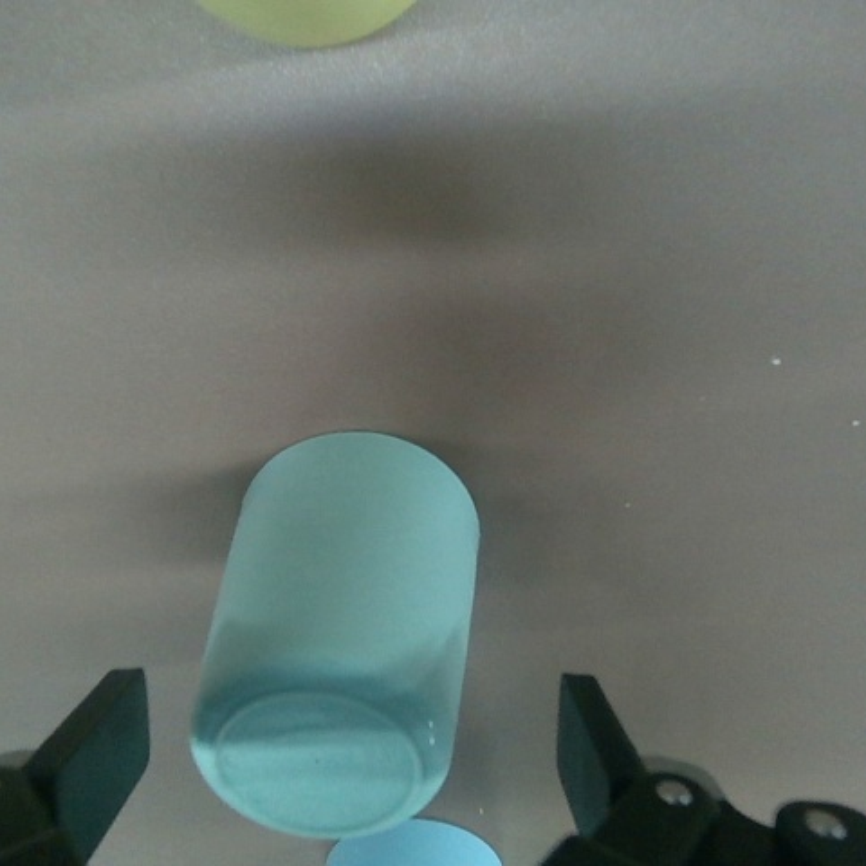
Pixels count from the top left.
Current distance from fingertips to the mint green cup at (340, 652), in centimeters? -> 3.1
